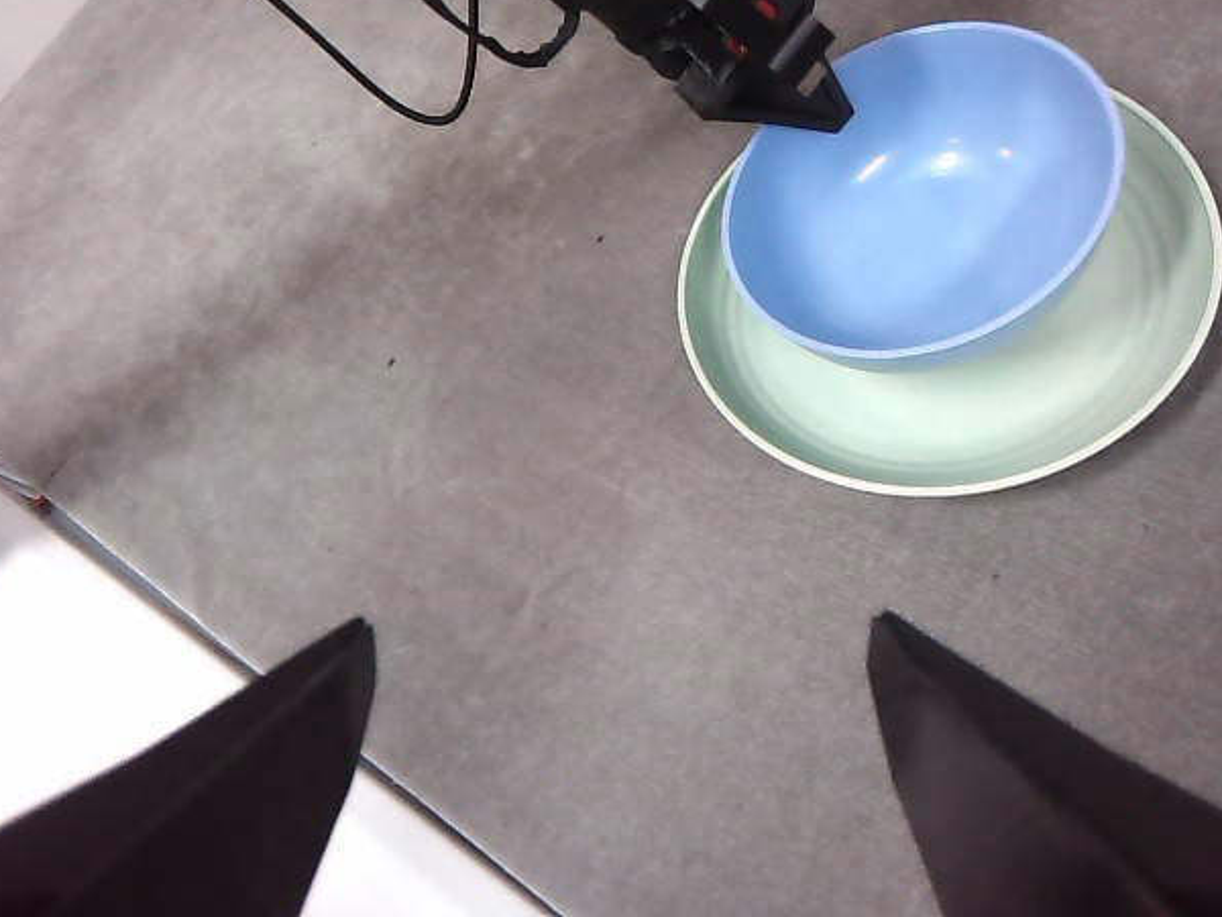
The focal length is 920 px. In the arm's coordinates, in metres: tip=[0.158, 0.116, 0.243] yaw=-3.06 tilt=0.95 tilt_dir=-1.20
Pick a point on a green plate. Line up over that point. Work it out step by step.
Green plate: at (1001, 418)
Where the gripper would land: (869, 834)
Error right in the image ≈ 0.068 m
Error up in the image ≈ 0.139 m
Image right, in the arm's axes = (cos(yaw), sin(yaw)) = (cos(-3.06), sin(-3.06)) = (-0.997, -0.082)
Image up, in the arm's axes = (-sin(yaw), cos(yaw)) = (0.082, -0.997)
Move = error right · image right + error up · image up = 0.068 · (-0.997, -0.082) + 0.139 · (0.082, -0.997) = (-0.056, -0.144) m
Target = tip + move = (0.158, 0.116) + (-0.056, -0.144) = (0.102, -0.028) m
Distance to move = √((-0.056)² + (-0.144)²) = 0.155 m
Already lined up (within 0.02 m)? 0.155 ≥ 0.02, so no
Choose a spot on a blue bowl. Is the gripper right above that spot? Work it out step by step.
Blue bowl: at (897, 239)
Where the gripper would land: (869, 834)
Error right in the image ≈ 0.043 m
Error up in the image ≈ 0.225 m
Image right, in the arm's axes = (cos(yaw), sin(yaw)) = (cos(-3.06), sin(-3.06)) = (-0.997, -0.082)
Image up, in the arm's axes = (-sin(yaw), cos(yaw)) = (0.082, -0.997)
Move = error right · image right + error up · image up = 0.043 · (-0.997, -0.082) + 0.225 · (0.082, -0.997) = (-0.024, -0.228) m
Target = tip + move = (0.158, 0.116) + (-0.024, -0.228) = (0.134, -0.112) m
Distance to move = √((-0.024)² + (-0.228)²) = 0.229 m
Lined up (within 0.02 m)? 0.229 ≥ 0.02, so no
